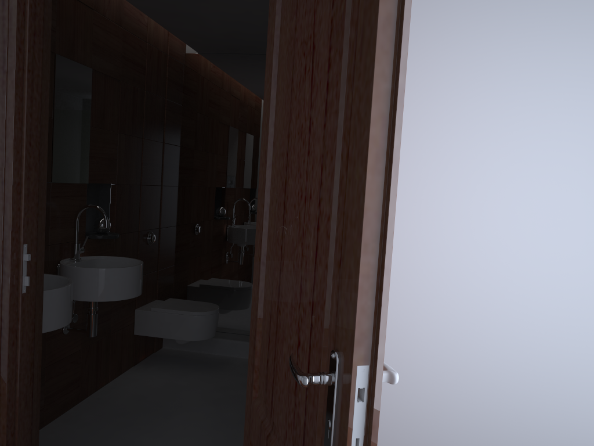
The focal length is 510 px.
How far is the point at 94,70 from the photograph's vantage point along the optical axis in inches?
113

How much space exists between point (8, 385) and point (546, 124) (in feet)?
5.05

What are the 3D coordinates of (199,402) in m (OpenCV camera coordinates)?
(-0.59, 1.08, 3.09)

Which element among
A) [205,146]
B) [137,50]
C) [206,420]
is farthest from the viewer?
[205,146]

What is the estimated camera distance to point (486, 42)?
1.19m

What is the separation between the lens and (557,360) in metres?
1.20

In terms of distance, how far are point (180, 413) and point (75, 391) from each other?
611mm

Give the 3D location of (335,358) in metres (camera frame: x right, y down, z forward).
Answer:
(0.05, 0.17, 0.65)

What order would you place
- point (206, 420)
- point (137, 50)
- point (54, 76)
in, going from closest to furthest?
point (54, 76)
point (206, 420)
point (137, 50)

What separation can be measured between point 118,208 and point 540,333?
2681 mm

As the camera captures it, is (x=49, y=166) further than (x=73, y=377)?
No

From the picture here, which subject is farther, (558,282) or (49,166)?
(49,166)

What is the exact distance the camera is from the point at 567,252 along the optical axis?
1.18 metres

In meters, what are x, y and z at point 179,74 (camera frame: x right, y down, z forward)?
(-0.91, -1.14, 3.97)

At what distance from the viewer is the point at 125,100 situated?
323 cm

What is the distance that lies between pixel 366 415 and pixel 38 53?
132cm

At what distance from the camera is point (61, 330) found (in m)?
2.76

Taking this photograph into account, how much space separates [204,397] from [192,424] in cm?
36

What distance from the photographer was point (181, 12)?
308cm

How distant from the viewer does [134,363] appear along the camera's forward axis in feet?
11.9

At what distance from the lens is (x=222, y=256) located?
409 cm

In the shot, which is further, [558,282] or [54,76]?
[54,76]

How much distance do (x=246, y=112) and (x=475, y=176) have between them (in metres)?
2.99
